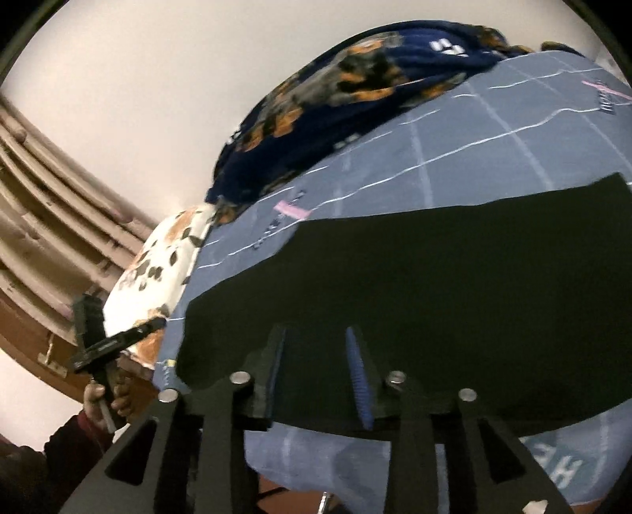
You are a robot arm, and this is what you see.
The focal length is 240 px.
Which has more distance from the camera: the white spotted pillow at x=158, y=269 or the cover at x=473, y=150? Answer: white spotted pillow
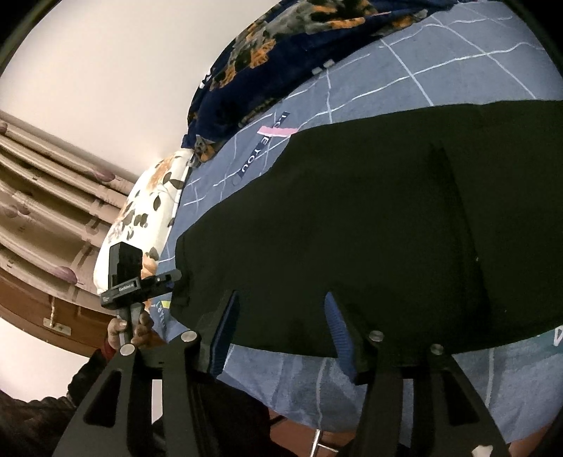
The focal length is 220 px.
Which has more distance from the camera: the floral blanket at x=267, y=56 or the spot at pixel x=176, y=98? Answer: spot at pixel x=176, y=98
